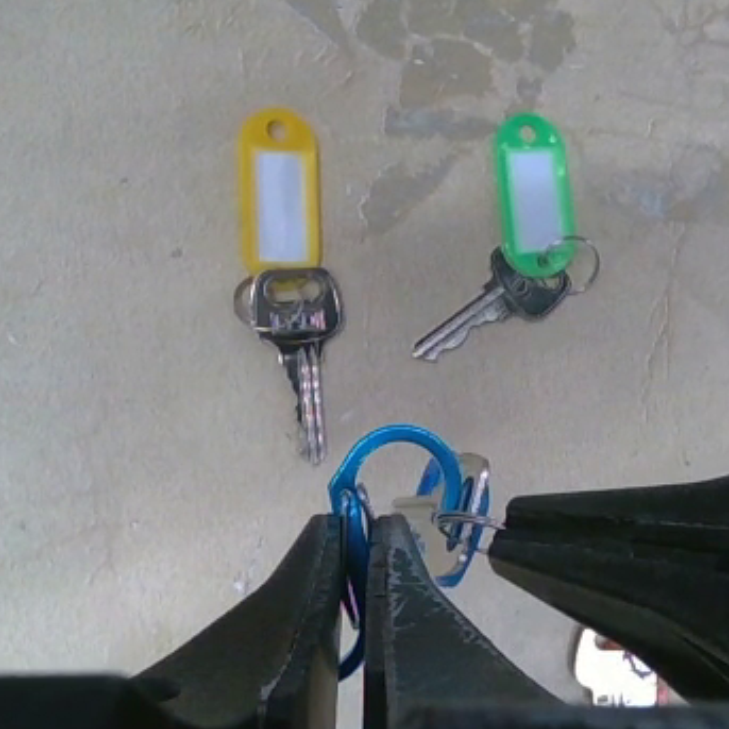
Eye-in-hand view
- Guess the length of the yellow-tagged key at 279,154.
- 4.4 cm
- Guess the length of the green-tagged key at 534,202.
- 4.9 cm
- Quick one: is the yellow-tagged key at 279,154 under 4 cm wide?
- yes
- Judging by the image, how wide do you think the green-tagged key at 534,202 is?
- 2.2 cm
- I'd like to know the distance between the yellow-tagged key at 279,154 and the green-tagged key at 534,202.
- 7.6 cm
